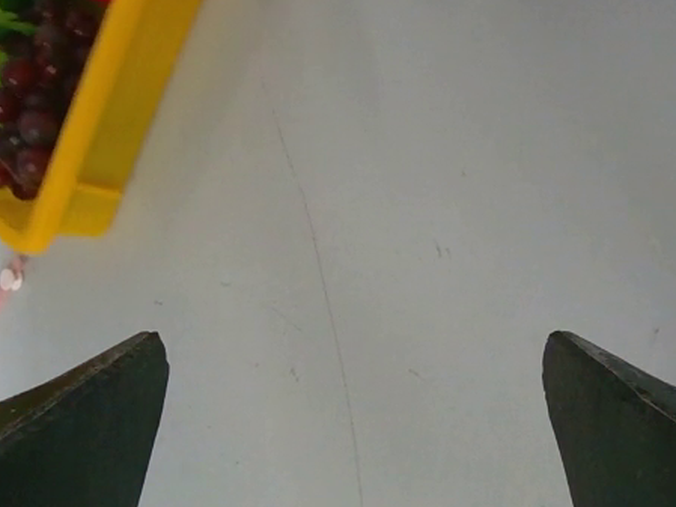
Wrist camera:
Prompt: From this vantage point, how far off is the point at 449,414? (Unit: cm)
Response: Roughly 31 cm.

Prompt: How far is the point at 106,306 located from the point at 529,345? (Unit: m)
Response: Roughly 0.28 m.

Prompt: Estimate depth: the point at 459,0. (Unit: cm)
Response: About 33 cm.

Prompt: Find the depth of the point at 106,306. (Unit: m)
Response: I'd estimate 0.43 m.

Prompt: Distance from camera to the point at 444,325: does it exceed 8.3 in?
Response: yes

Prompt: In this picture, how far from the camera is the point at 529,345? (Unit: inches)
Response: Around 12 in.

